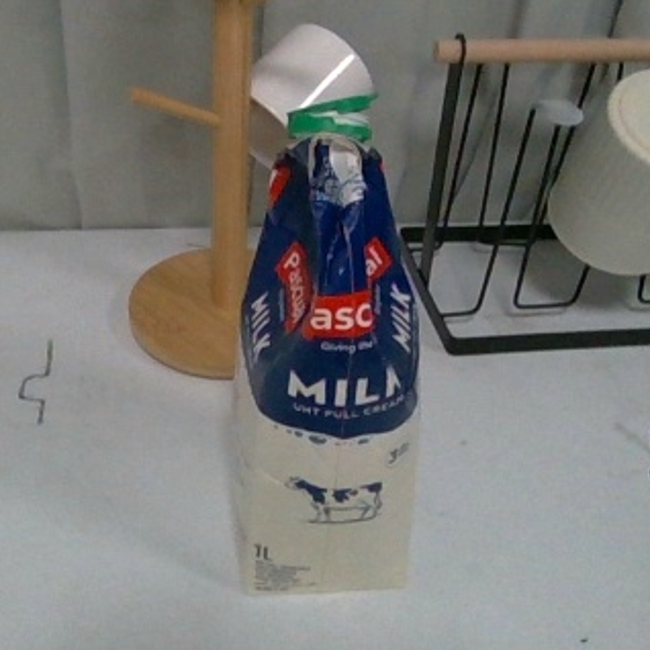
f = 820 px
<question>Checking: how far is the milk at column 328, row 393 from my camera right now, in millimetres? Answer in a sentence.</question>
<answer>I'd estimate 278 millimetres.</answer>
<question>Tell me how wide the milk at column 328, row 393 is. (in millimetres) Answer in a sentence.</question>
<answer>My estimate is 69 millimetres.</answer>
